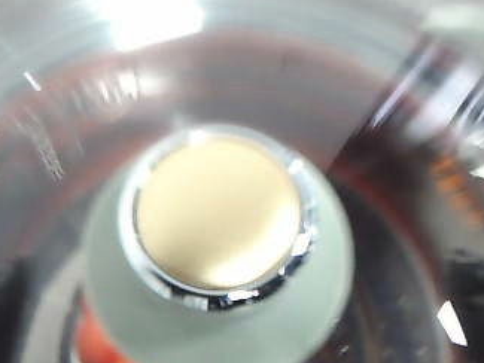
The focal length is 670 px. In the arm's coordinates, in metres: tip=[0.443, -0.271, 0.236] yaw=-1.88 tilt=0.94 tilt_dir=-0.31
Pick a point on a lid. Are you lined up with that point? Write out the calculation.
Lid: pixel (237, 167)
Spot straight below the gripper: (240, 344)
Gap right in the picture ≈ -0.001 m
Gap up in the picture ≈ 0.040 m
Picture right, in the arm's axes = (cos(yaw), sin(yaw)) = (cos(-1.88), sin(-1.88)) = (-0.304, -0.953)
Picture up, in the arm's axes = (-sin(yaw), cos(yaw)) = (0.953, -0.304)
Move = gap right × picture right + gap up × picture up = -0.001 × (-0.304, -0.953) + 0.040 × (0.953, -0.304) = (0.038, -0.011) m
New position = tip + move = (0.443, -0.271) + (0.038, -0.011) = (0.481, -0.282) m
Distance to move = √(0.038² + (-0.011)²) = 0.040 m
Lined up (within 0.02 m)? 0.040 ≥ 0.02, so no
